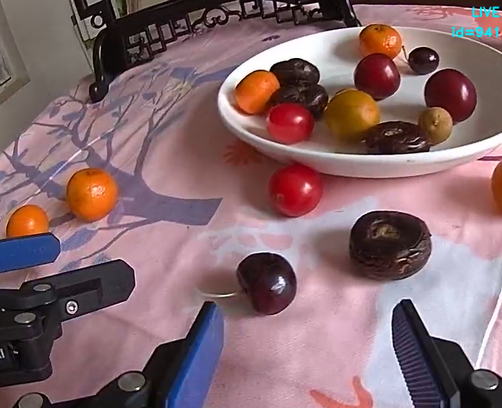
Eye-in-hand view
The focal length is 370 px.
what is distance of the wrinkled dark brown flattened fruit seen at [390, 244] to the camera approximately 16.5 centimetres
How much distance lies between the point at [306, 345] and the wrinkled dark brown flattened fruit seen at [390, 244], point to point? approximately 6.2 centimetres
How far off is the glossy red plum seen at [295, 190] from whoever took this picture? approximately 21.1 centimetres
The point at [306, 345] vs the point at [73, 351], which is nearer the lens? the point at [306, 345]
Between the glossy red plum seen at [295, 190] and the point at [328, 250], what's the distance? approximately 3.9 centimetres
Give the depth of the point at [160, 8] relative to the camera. approximately 48.6 centimetres
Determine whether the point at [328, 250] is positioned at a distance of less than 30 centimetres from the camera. yes
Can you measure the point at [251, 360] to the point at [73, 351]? approximately 10.9 centimetres
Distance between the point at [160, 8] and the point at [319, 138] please approximately 37.9 centimetres
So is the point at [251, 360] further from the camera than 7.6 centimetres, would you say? yes
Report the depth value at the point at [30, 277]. approximately 24.3 centimetres
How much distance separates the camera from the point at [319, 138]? approximately 26.1 centimetres
